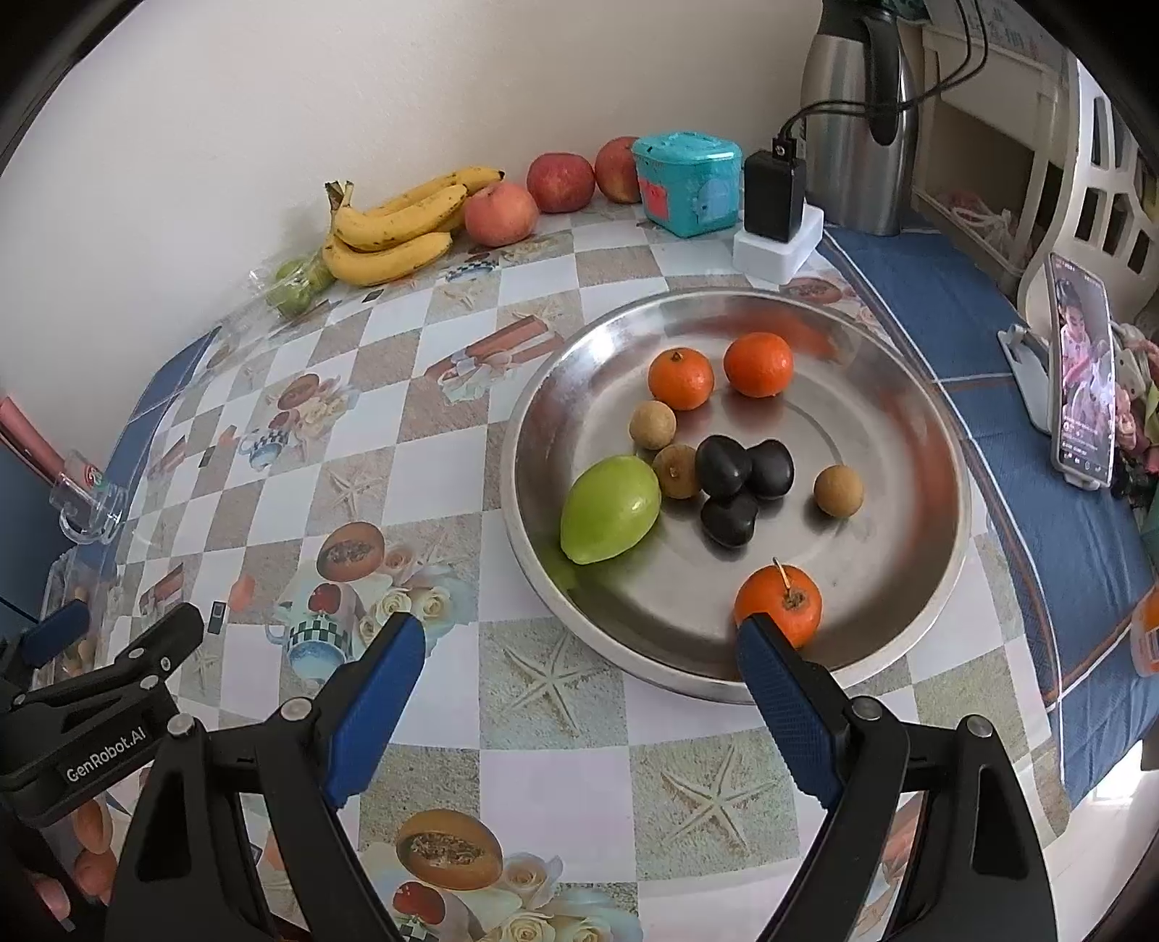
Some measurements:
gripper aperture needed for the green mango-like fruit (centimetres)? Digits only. 4.9
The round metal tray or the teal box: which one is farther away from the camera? teal box
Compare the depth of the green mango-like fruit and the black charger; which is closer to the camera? green mango-like fruit
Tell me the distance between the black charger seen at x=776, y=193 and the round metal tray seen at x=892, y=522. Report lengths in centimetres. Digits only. 24.0
